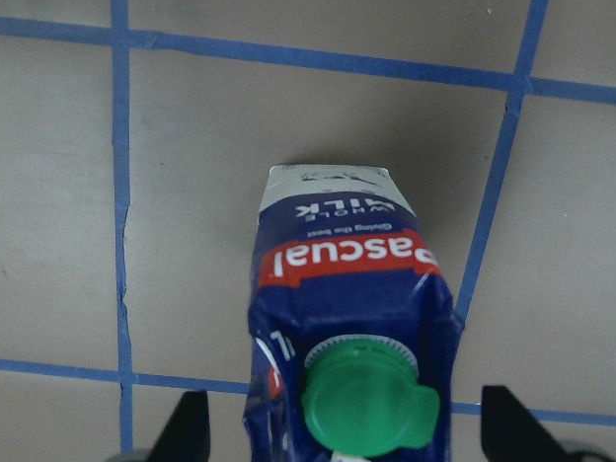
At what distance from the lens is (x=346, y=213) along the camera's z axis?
158mm

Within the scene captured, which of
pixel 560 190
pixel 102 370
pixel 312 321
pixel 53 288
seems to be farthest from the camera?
pixel 102 370

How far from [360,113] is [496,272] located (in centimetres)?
14.5

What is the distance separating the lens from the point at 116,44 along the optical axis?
0.880ft

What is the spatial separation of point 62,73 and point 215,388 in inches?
9.44

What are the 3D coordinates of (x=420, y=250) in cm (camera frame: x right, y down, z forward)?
(3.3, 0.6, 13.5)

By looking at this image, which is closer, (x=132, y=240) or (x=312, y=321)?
(x=312, y=321)

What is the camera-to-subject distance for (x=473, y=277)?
0.318 m

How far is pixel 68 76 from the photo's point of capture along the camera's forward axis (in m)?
0.275

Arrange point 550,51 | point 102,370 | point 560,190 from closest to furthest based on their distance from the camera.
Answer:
point 550,51
point 560,190
point 102,370

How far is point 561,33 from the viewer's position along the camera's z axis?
26.5 centimetres

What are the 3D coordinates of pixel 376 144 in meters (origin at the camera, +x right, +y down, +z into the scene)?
(0.043, -0.054, 0.287)

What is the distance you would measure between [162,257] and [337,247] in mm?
207

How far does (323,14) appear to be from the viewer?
262mm

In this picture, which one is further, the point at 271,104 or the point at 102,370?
the point at 102,370

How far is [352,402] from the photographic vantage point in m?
0.118

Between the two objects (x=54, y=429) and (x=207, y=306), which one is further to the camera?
(x=54, y=429)

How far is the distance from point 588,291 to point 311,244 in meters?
0.269

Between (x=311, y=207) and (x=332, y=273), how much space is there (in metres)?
0.045

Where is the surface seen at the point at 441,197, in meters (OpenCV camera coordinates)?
(0.087, -0.021, 0.298)

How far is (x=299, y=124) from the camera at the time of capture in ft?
0.929

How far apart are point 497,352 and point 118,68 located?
320 mm

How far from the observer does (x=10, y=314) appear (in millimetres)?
330
